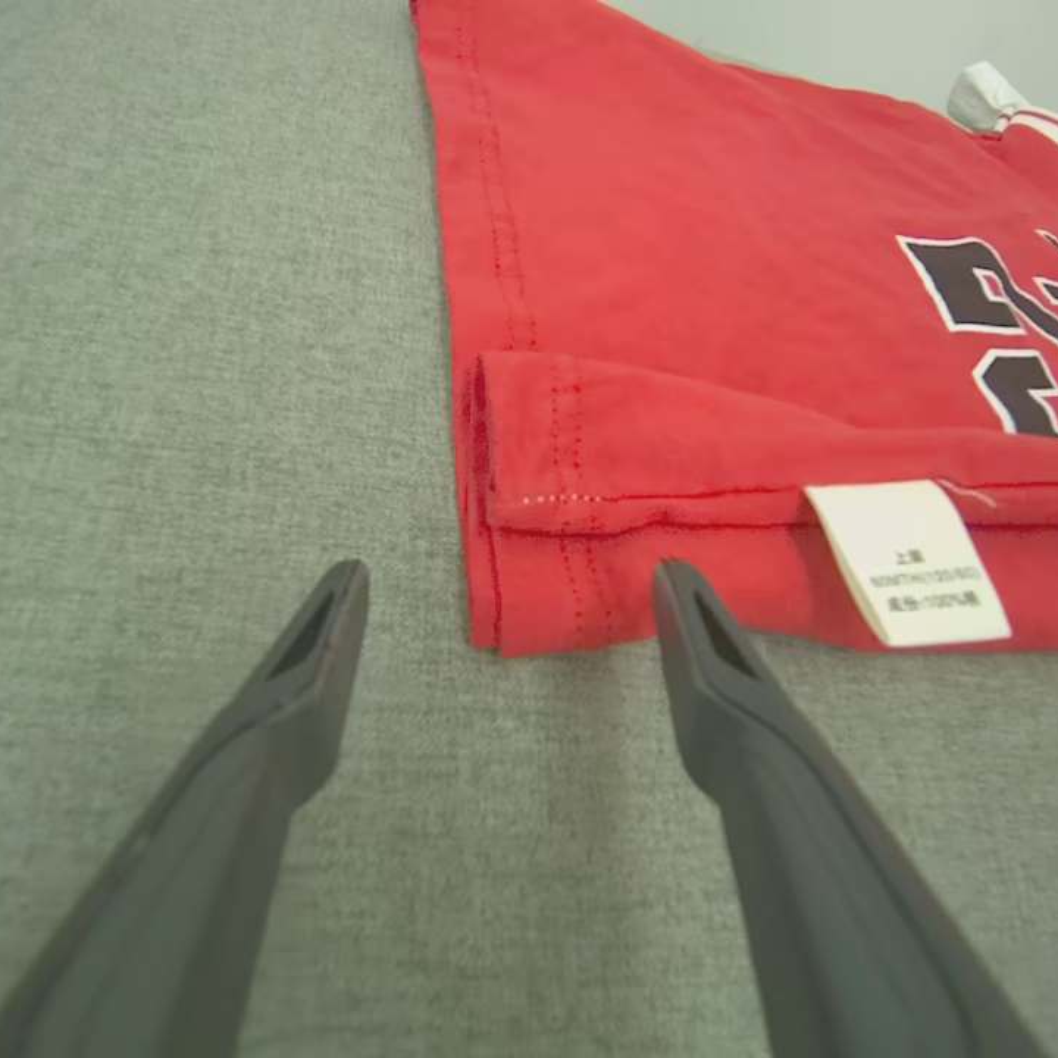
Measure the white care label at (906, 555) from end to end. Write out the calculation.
Physical span ≈ 3.0 cm
Edges: (875, 484), (946, 644)
Span in the image = √((946 − 875)² + (644 − 484)²) = 175 px
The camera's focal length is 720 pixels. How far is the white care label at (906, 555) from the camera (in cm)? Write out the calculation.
Depth = focal length × physical span ÷ span in the image = 720 × 3.0 ÷ 175 = 12.3 cm
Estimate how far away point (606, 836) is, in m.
0.11
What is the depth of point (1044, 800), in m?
0.13
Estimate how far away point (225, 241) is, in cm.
14.4
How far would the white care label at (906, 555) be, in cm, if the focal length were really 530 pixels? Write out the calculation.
Depth = focal length × physical span ÷ span in the image = 530 × 3.0 ÷ 175 = 9.1 cm
